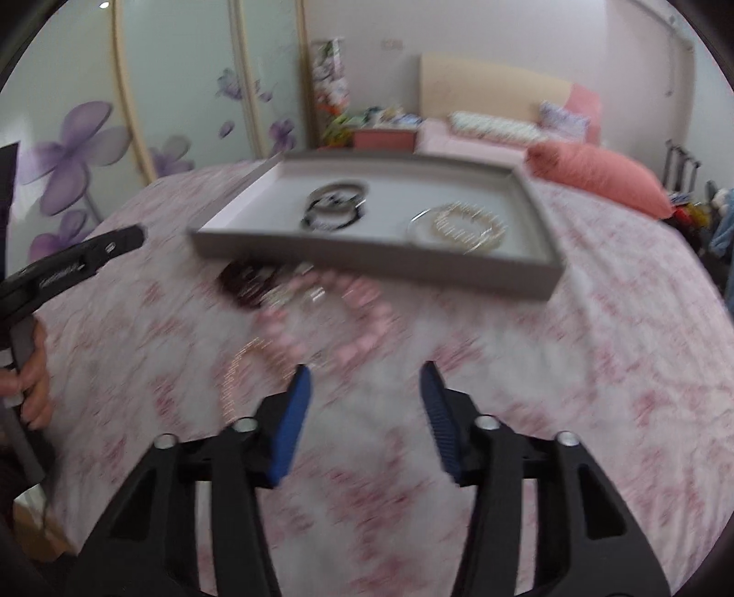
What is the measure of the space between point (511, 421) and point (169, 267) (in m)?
0.32

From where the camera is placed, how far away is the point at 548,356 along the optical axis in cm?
15.2

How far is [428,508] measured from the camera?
0.10m

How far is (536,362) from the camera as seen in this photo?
0.493ft

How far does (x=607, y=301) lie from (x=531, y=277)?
0.10 meters

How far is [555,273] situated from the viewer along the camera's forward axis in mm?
163

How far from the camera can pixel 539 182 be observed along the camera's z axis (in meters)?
0.34

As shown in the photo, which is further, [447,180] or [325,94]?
[325,94]

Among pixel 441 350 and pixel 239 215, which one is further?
pixel 239 215

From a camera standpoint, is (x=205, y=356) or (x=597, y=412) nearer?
(x=597, y=412)

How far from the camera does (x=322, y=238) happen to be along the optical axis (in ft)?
0.63

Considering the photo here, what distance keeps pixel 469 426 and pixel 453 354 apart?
0.297ft

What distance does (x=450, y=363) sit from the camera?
0.16 metres

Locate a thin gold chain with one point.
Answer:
(239,372)

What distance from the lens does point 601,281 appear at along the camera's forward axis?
0.640 feet

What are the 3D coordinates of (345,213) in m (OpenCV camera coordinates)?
(-0.021, -0.084, 0.273)

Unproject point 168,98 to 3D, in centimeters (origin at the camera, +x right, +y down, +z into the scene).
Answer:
(-80.6, -81.1, 71.3)

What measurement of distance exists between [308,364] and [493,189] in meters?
0.29
